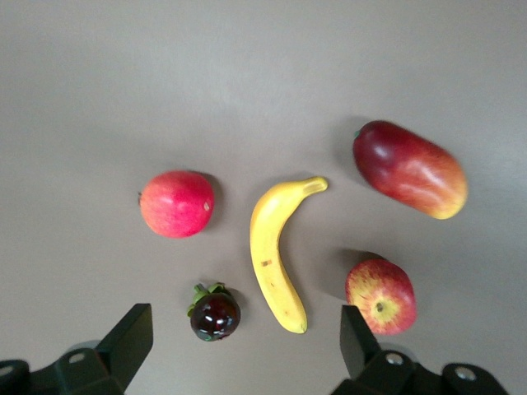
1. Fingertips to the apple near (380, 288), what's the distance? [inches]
Approximately 8 in.
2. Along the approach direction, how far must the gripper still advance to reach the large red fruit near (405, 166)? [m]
Approximately 0.13 m.
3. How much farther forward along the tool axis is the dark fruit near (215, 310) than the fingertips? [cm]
Approximately 20 cm.
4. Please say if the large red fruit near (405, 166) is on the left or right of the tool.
Right.
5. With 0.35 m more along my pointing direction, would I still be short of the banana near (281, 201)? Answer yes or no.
No.
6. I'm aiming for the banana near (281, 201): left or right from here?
Right.
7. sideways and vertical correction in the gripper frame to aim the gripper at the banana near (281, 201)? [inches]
Right 1 in and up 2 in.
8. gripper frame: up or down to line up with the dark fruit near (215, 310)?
Down.
